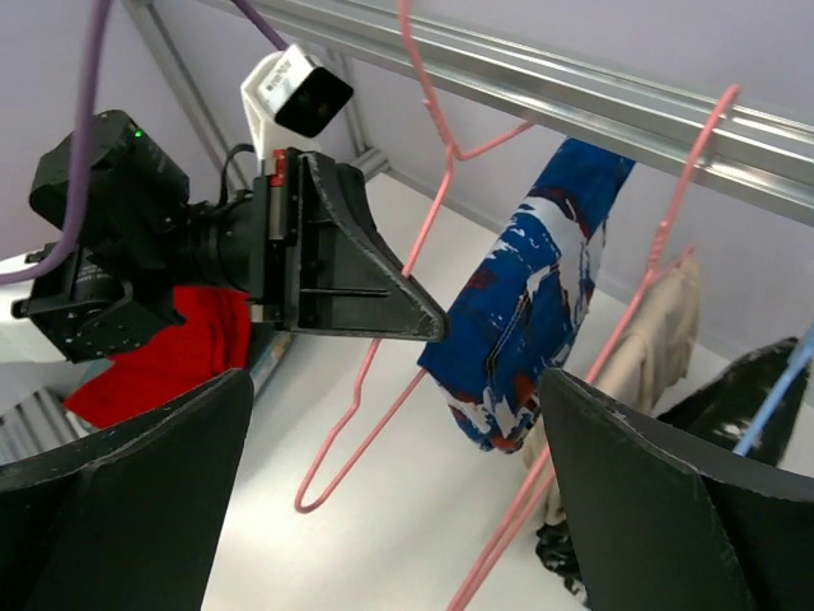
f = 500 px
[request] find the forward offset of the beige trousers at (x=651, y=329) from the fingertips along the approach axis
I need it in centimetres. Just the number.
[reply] 16.6
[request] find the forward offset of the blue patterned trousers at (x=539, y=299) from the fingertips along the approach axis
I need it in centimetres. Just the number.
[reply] 17.7
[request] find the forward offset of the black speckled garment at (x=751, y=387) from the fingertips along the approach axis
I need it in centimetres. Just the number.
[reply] 11.2
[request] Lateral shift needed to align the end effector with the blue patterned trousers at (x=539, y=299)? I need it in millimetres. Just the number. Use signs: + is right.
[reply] 109
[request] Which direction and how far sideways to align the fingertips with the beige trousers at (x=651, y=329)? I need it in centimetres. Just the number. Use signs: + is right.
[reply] 20.4
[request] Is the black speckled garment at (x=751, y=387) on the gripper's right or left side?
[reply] right
